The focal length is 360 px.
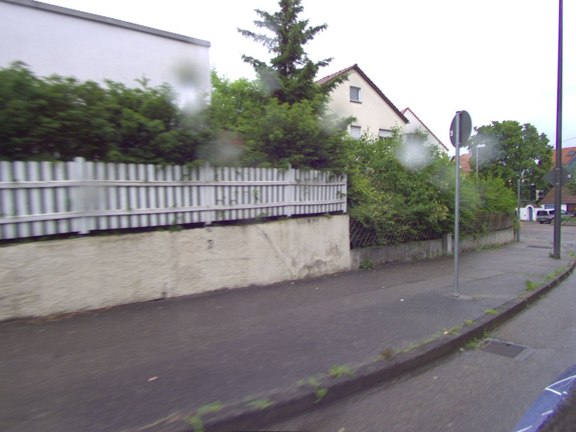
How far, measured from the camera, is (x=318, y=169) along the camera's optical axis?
24.8ft

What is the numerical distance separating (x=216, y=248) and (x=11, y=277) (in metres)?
2.71

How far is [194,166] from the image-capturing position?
5.35 metres

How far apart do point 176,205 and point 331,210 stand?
394 centimetres

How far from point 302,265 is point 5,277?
472 cm

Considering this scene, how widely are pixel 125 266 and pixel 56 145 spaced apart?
1806 millimetres

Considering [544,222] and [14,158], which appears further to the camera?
[544,222]

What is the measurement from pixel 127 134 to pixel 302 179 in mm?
3326

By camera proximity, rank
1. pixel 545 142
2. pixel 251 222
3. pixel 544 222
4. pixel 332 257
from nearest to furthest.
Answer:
pixel 251 222, pixel 332 257, pixel 544 222, pixel 545 142

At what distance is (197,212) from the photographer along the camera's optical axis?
555cm

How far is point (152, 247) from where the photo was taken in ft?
16.6

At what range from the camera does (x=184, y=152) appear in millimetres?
5703

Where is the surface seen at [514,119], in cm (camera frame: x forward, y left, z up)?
(5967, -3664, 1503)

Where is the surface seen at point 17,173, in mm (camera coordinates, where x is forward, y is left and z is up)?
(4004, 3157, 478)

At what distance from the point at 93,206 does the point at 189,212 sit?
138 cm

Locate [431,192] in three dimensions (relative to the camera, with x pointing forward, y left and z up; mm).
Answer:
(10367, -4058, 650)

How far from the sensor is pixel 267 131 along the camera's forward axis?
697 centimetres

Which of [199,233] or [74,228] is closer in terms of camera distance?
[74,228]

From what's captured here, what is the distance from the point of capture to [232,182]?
594 centimetres

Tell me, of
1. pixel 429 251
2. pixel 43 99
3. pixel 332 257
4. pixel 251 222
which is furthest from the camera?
pixel 429 251

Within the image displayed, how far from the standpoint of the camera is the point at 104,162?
459cm

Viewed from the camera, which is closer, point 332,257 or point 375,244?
point 332,257

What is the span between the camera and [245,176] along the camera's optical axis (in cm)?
613
